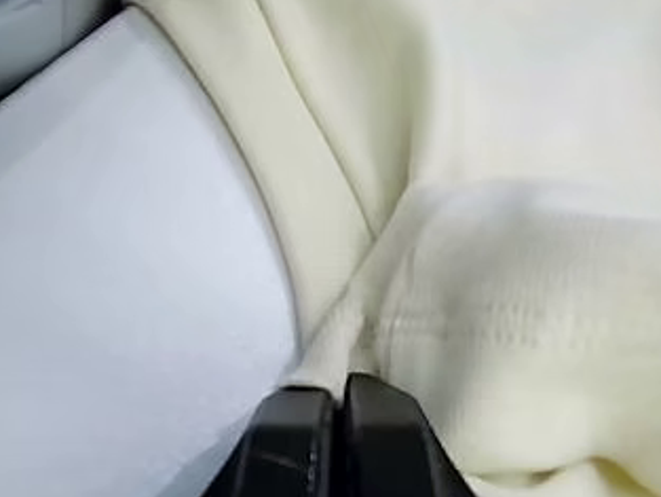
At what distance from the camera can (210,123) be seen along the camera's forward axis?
11.4cm

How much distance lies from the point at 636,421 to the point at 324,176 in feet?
0.208

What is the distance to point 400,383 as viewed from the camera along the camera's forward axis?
9.0cm

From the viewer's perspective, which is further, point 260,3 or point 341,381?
point 260,3

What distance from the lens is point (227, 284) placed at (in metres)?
0.103

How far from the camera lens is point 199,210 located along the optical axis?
10.7 centimetres

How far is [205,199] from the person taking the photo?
107 mm

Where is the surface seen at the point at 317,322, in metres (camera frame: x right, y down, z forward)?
(-0.002, 0.012, 0.100)

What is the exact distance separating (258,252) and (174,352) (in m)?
0.021

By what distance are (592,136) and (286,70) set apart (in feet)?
0.213

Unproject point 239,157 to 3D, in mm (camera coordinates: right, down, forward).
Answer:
(-15, -15, 112)

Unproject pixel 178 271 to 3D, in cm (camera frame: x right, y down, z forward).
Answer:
(-2.4, 0.4, 10.2)

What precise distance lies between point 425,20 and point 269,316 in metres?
0.066

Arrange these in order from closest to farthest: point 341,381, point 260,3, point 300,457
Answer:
point 300,457 < point 341,381 < point 260,3

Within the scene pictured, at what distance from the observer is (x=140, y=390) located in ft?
0.299

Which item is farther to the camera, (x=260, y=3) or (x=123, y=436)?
(x=260, y=3)

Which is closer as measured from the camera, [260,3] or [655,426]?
[655,426]

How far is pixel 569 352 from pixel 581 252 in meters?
0.014

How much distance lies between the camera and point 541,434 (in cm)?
7.9

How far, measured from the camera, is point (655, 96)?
0.492 feet

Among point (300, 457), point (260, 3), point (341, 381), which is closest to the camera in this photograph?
point (300, 457)

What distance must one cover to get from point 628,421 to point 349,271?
1.88 inches

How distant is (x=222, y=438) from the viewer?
9.1 cm
